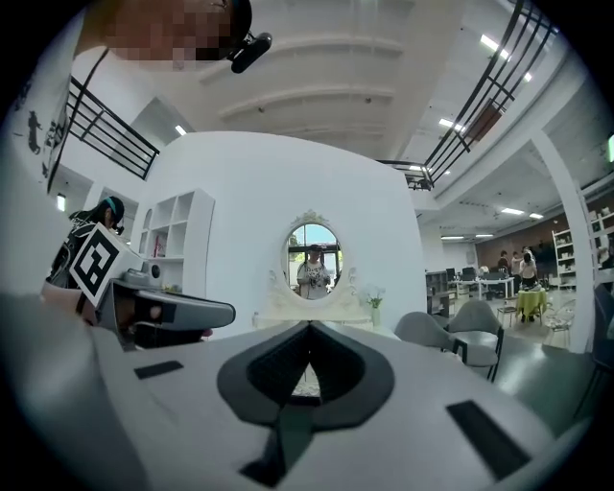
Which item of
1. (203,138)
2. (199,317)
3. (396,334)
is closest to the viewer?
(199,317)

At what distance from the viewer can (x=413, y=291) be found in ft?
2.567

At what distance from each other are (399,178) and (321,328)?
3.785ft

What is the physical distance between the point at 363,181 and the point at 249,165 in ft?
2.536

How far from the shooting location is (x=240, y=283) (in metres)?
0.787

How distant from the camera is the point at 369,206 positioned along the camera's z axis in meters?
0.852

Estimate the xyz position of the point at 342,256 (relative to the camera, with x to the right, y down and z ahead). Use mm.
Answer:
(186, 50, 815)

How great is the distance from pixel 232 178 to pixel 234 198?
160mm

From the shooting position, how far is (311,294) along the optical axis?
799 millimetres

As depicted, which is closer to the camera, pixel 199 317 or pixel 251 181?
pixel 199 317

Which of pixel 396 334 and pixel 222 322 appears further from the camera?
pixel 396 334

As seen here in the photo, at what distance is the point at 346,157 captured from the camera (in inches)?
35.21

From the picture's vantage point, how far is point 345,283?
2.589ft

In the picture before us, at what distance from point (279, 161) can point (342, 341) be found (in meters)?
1.052

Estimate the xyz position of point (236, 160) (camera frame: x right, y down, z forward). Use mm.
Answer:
(-522, -626, 884)

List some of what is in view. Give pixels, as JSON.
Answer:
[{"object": "oval mirror", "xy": [315, 253]}]

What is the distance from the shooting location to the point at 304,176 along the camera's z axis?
86.9 centimetres

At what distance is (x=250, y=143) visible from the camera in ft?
2.966
